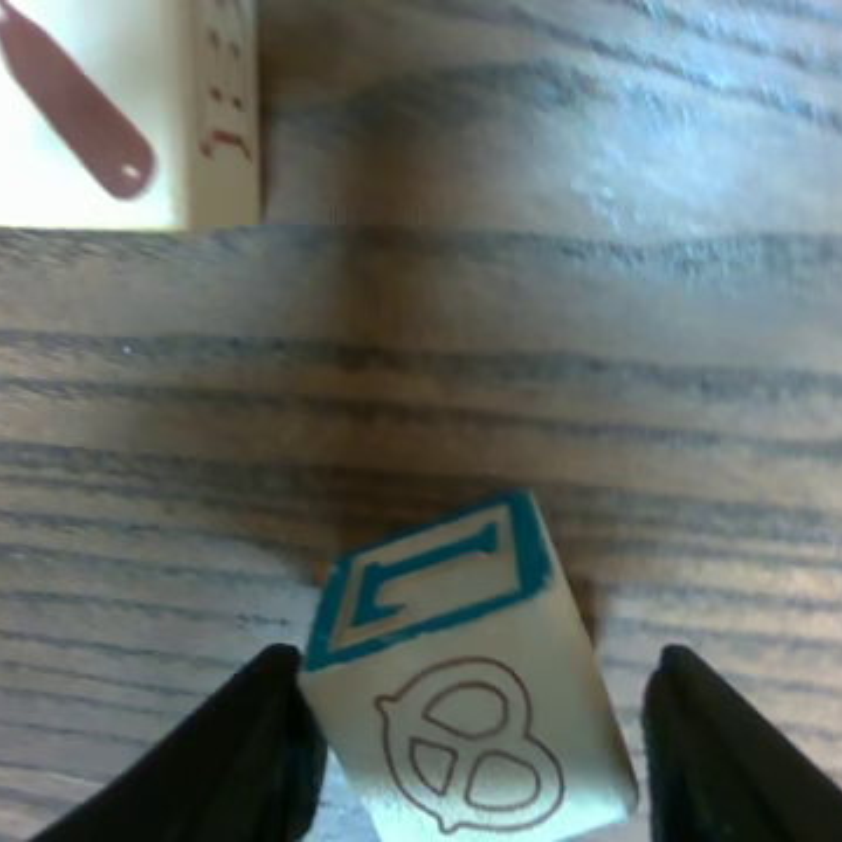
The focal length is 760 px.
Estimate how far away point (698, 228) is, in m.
0.097
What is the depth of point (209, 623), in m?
0.112
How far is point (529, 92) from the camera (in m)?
0.092
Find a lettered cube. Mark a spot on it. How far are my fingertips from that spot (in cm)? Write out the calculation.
Where the fingertips would meet: pixel (453, 692), depth: about 9.5 cm
Lettered cube: pixel (450, 679), depth: about 8.1 cm
Forward = object depth - fingertip depth = 8.1 - 9.5 = -1.4 cm
Right of the fingertips: about 0.0 cm
Down from the fingertips: about -0.6 cm
Total distance = sqrt(forward^2 + right^2 + down^2) = sqrt((-1.4)^2 + 0.0^2 + (-0.6)^2) = 1.5 cm
